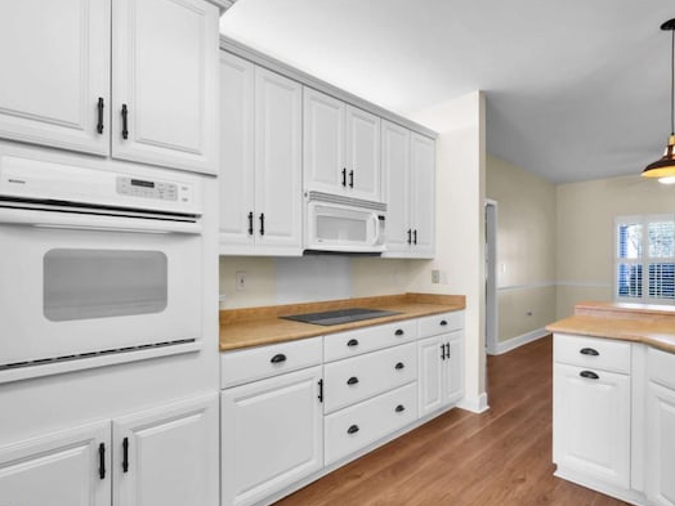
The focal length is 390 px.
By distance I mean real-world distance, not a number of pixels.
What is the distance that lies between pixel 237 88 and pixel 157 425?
68.3 inches

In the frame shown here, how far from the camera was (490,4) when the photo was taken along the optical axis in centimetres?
226

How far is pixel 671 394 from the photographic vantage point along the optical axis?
1.72 m

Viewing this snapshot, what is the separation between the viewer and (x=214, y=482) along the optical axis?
1.80 m

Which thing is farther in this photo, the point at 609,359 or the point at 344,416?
the point at 344,416

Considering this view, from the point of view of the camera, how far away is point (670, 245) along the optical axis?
610cm

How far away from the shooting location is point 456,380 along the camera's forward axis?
11.0 ft

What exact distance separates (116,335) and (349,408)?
1453 millimetres

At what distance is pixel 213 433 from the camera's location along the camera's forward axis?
1792 mm

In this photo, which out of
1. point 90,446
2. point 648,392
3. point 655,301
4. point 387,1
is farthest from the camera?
point 655,301

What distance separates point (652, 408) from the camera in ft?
6.02

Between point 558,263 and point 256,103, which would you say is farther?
point 558,263

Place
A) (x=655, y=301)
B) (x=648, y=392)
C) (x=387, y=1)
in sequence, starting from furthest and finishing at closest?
(x=655, y=301), (x=387, y=1), (x=648, y=392)

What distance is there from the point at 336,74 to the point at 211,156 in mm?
1725

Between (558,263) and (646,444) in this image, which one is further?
(558,263)

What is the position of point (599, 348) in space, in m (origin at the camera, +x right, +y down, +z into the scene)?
(1.43, 0.52, 2.06)

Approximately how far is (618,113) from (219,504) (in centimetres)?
469

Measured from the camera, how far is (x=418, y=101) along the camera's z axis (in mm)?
3656

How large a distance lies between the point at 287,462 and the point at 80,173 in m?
1.67

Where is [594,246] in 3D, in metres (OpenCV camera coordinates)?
(4.61, -0.11, 6.82)

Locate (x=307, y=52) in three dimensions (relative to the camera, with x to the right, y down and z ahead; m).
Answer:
(-0.21, -1.41, 2.82)

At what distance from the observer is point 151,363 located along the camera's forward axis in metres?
1.63

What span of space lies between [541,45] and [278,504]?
10.8ft
